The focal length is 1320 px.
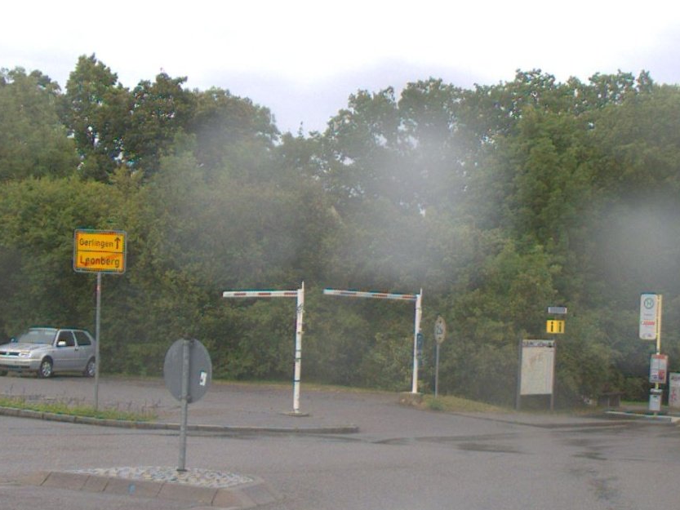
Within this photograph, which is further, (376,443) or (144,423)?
(144,423)

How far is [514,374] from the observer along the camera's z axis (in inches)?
1552

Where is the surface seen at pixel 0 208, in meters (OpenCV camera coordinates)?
(-11.12, -1.46, 42.88)

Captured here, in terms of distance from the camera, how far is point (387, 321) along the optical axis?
41181 mm

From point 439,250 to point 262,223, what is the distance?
242 inches

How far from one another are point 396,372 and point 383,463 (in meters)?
23.4

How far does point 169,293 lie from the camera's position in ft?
134

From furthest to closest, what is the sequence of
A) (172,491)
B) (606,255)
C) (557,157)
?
(606,255) > (557,157) > (172,491)

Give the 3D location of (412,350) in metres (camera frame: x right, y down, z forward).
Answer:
(2.13, 2.68, 38.77)

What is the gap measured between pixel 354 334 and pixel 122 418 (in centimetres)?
1994

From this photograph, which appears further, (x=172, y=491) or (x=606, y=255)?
(x=606, y=255)

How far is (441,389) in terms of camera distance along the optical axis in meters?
36.0

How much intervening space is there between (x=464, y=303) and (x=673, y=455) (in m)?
18.2

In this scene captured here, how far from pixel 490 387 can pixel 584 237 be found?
76.8 feet

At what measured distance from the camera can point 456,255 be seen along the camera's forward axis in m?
41.2

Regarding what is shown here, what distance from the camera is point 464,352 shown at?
129 ft

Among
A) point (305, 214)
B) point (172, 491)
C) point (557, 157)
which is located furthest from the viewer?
point (557, 157)

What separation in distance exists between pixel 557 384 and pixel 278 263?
9444 mm

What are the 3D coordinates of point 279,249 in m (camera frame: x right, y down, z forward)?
(-1.96, -0.18, 43.00)

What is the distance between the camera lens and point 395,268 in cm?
4088

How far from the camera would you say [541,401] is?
40285 mm

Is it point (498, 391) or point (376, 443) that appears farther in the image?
point (498, 391)

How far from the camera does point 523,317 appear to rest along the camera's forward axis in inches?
1628
